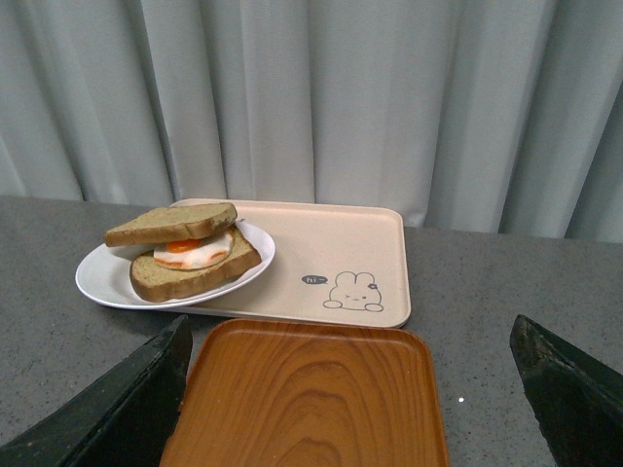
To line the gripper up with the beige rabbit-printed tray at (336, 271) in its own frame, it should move 2.1 centimeters to the right and 21.5 centimeters down.
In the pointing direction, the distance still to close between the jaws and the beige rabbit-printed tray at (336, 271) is 33.0 centimeters.
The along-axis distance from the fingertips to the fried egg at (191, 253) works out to 27.9 centimeters.
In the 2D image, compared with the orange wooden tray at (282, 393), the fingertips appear higher.
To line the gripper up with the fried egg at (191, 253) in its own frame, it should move 14.0 centimeters to the left and 15.5 centimeters down.
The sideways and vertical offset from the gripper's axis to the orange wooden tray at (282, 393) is 3.5 centimeters to the left and 22.1 centimeters down.
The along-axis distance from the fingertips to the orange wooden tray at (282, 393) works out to 15.1 centimeters.
